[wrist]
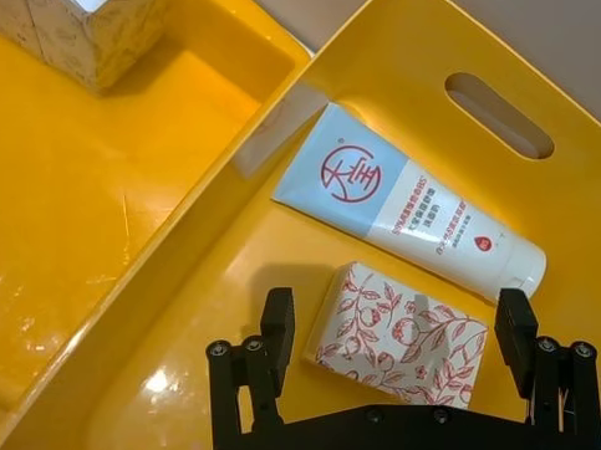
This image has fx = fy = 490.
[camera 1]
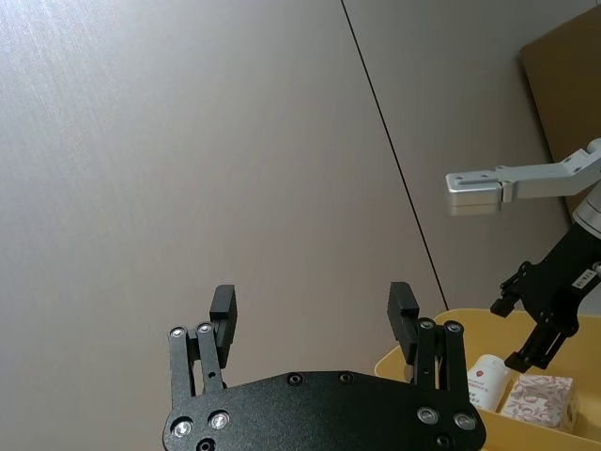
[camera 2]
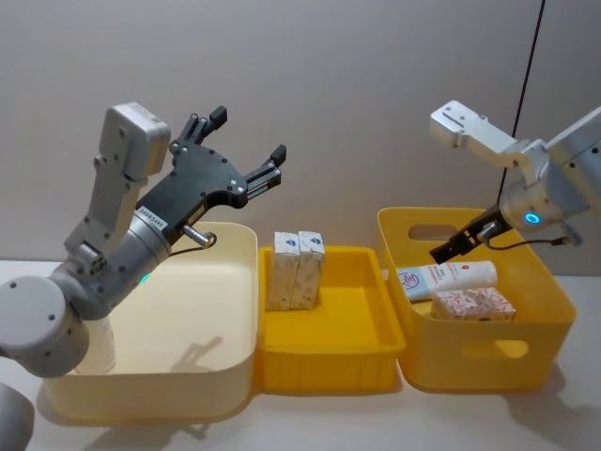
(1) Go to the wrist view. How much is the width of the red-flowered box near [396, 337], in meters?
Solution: 0.060 m
